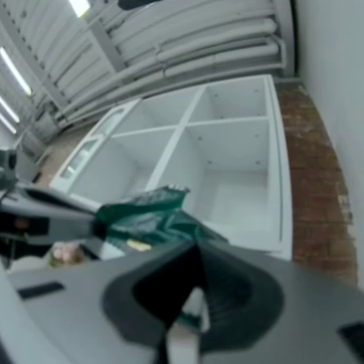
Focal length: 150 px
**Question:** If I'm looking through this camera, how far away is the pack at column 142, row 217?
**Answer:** around 15.7 cm

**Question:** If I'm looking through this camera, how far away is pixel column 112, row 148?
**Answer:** around 67.8 cm

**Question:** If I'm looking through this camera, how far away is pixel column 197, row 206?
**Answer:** around 56.1 cm

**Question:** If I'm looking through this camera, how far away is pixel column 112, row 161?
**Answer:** around 68.2 cm

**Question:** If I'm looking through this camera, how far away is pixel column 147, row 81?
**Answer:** around 126.7 cm

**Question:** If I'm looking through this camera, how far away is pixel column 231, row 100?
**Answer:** around 60.7 cm

